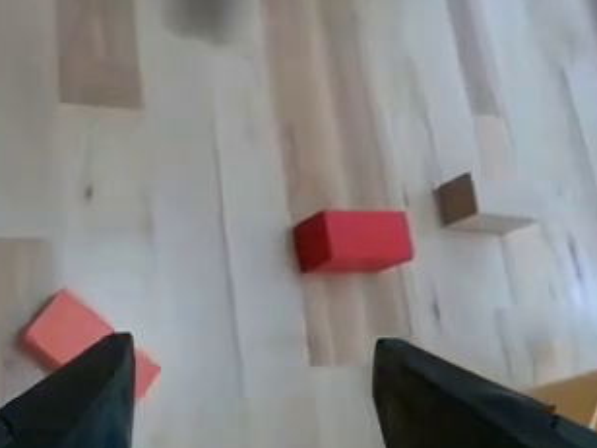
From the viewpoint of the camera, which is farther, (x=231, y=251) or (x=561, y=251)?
(x=561, y=251)

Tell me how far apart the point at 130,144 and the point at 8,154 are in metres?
0.065

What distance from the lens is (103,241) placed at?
0.304 meters

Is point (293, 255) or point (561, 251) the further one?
point (561, 251)

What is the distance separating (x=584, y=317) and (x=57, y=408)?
0.490 metres

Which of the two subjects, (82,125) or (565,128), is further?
(565,128)

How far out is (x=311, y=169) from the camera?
1.294ft

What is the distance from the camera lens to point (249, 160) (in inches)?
14.58

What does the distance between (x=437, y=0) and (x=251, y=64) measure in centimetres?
19.8

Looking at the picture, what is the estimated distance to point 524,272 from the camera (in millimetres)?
474

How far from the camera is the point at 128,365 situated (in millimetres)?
94

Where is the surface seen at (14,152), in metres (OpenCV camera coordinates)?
(-0.140, -0.036, 0.292)

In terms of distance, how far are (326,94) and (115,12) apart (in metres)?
0.145

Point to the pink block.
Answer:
[80, 336]

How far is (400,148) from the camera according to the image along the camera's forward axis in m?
0.443

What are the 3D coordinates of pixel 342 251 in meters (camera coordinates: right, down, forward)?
(0.022, 0.015, 0.350)

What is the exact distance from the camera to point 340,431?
34.9cm

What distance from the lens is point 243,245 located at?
13.79 inches
